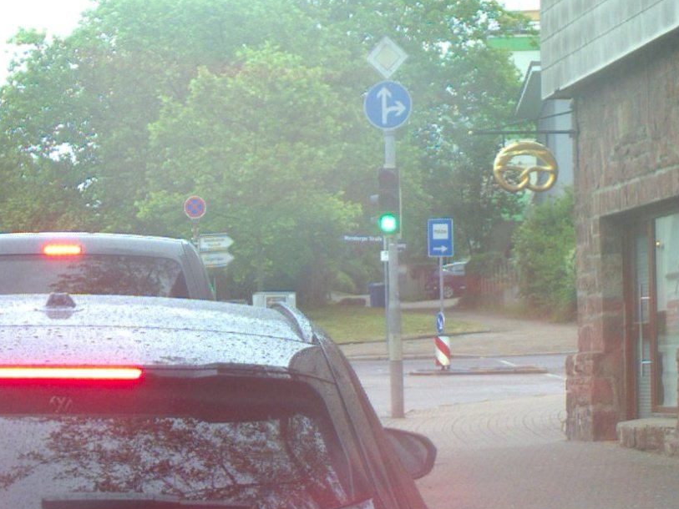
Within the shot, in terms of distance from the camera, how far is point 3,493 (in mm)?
5259

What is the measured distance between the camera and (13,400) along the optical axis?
215 inches

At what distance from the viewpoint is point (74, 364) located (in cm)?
530

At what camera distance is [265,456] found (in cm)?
534

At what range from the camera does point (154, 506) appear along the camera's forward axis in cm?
530

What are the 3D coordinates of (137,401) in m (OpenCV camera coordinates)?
(-0.38, 0.28, 5.43)

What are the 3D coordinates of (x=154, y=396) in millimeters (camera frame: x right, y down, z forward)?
(-359, 275, 5546)

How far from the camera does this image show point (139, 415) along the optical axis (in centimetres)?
531

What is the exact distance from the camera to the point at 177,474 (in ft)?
17.4

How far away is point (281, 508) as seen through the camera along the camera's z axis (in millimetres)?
5319

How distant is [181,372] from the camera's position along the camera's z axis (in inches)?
207
